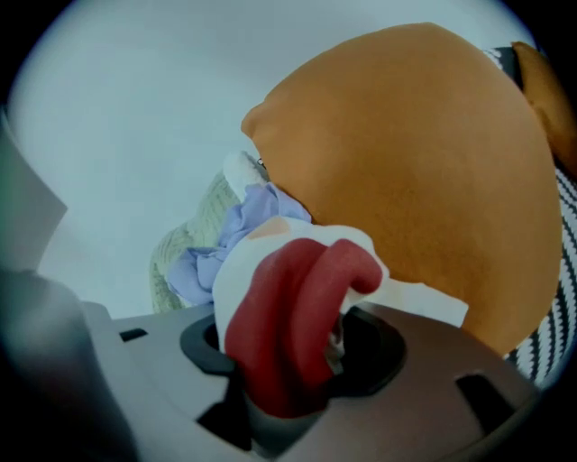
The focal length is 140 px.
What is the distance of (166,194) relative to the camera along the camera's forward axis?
0.326 metres

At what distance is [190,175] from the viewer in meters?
0.310

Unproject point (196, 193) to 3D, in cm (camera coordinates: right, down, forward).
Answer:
(-26.0, -10.3, 33.3)

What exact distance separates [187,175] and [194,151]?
0.227ft

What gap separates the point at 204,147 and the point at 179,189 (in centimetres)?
14.2

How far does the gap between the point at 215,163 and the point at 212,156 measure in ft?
0.065

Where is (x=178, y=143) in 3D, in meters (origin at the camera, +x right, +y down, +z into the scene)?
(-0.296, -0.233, 0.266)

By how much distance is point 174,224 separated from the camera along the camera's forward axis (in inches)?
14.96

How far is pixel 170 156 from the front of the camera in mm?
280

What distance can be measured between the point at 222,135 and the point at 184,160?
5.06 inches

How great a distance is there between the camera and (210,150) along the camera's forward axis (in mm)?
285

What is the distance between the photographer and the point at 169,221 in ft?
1.230

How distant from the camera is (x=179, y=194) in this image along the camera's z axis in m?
0.330

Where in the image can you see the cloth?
(297,289)

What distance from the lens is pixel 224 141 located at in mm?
279
